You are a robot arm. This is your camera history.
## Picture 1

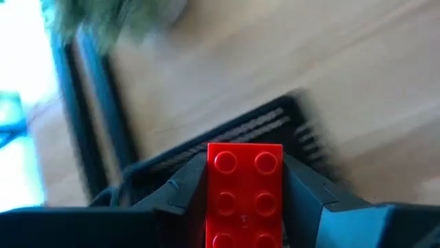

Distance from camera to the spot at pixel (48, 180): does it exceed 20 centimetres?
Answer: yes
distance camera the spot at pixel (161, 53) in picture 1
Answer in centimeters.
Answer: 25.5 centimetres
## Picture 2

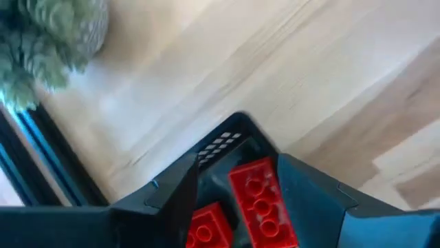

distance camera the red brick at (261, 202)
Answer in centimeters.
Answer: 16.7 centimetres
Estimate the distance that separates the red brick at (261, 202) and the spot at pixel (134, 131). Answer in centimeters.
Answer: 13.9 centimetres
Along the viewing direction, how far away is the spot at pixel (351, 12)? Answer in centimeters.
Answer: 16.1 centimetres
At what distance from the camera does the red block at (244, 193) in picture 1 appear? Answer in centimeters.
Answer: 9.0 centimetres
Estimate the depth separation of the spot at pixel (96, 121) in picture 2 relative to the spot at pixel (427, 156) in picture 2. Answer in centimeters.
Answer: 7.7 centimetres
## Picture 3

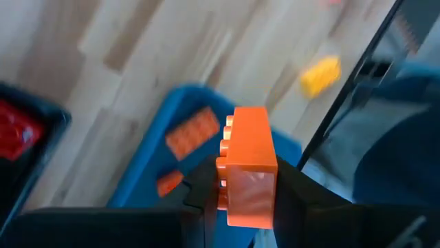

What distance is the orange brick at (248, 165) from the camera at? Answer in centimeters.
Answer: 8.2 centimetres
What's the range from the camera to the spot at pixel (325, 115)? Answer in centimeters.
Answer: 39.1 centimetres
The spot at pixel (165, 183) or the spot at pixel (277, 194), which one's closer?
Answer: the spot at pixel (277, 194)
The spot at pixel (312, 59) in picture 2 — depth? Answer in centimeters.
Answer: 17.1 centimetres
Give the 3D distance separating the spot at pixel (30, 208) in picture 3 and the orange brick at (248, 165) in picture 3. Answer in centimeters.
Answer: 27.7 centimetres
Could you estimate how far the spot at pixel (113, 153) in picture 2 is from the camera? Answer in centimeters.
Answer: 23.0 centimetres
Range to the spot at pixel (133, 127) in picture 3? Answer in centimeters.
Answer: 25.9 centimetres
